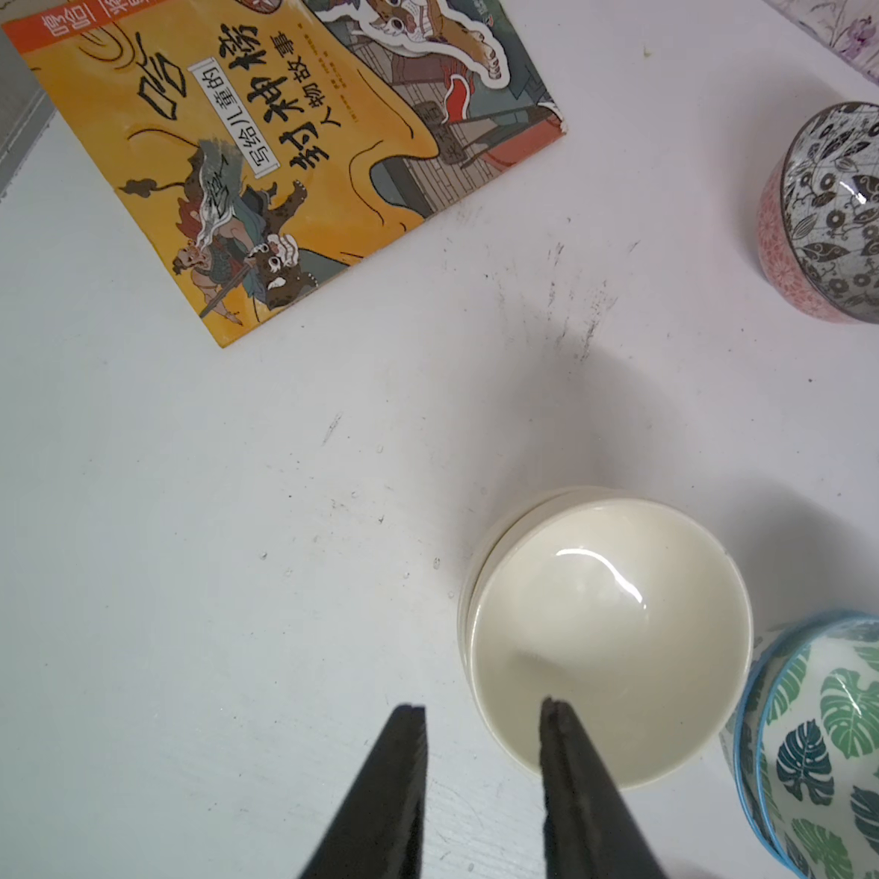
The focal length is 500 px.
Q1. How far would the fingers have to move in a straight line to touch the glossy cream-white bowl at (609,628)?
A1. 164 millimeters

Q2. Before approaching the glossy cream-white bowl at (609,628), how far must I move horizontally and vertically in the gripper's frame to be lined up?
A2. right by 60 millimeters, down by 98 millimeters

